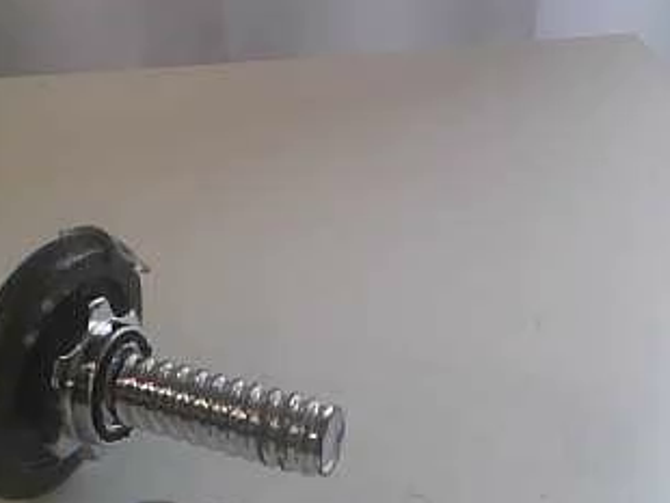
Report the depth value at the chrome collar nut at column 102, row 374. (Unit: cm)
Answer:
Around 31.4 centimeters
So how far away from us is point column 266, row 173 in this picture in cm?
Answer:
Around 57.1 centimeters
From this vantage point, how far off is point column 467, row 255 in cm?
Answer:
Around 49.1 centimeters
